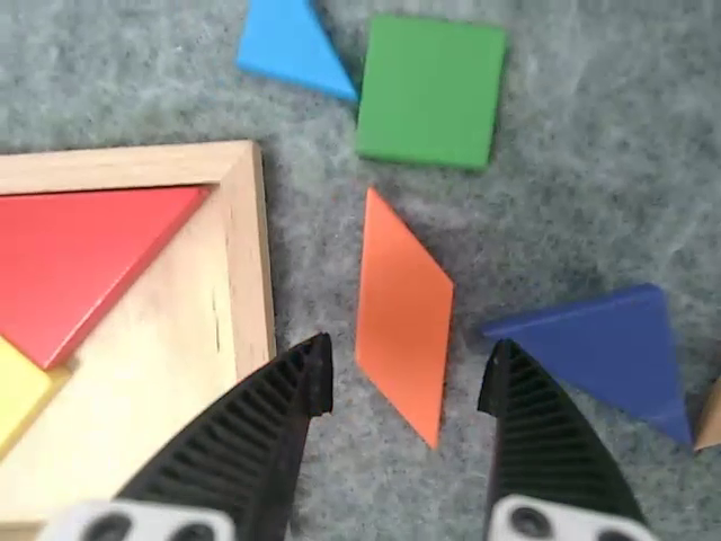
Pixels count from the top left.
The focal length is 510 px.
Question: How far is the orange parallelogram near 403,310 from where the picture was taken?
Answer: approximately 0.136 m

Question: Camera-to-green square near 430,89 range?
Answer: approximately 0.131 m

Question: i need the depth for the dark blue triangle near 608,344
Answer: approximately 0.138 m

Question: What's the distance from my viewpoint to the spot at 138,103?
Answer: approximately 0.141 m

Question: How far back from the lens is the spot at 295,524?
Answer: approximately 0.155 m

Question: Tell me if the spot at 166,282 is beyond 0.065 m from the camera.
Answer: yes

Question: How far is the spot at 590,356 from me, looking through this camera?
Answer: approximately 0.139 m

